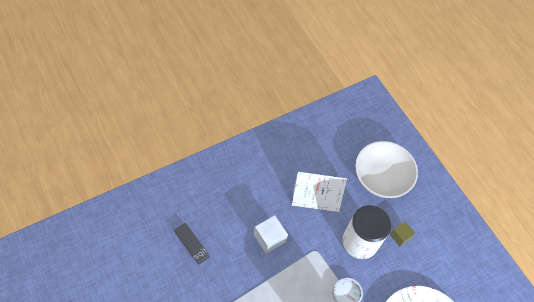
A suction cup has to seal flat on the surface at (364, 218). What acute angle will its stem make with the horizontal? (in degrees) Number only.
90
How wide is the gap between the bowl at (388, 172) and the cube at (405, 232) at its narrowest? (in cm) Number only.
5
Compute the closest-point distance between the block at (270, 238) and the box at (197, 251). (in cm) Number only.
10
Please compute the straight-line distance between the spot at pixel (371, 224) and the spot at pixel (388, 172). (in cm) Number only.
21
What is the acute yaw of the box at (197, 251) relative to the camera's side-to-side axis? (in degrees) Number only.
53
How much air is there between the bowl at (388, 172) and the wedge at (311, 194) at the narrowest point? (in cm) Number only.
4
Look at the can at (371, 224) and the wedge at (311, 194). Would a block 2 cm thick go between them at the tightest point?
Yep
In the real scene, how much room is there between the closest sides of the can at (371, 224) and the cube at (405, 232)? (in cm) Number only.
3
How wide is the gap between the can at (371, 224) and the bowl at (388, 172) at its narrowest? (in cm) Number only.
6
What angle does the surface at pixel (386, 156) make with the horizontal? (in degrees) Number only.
33
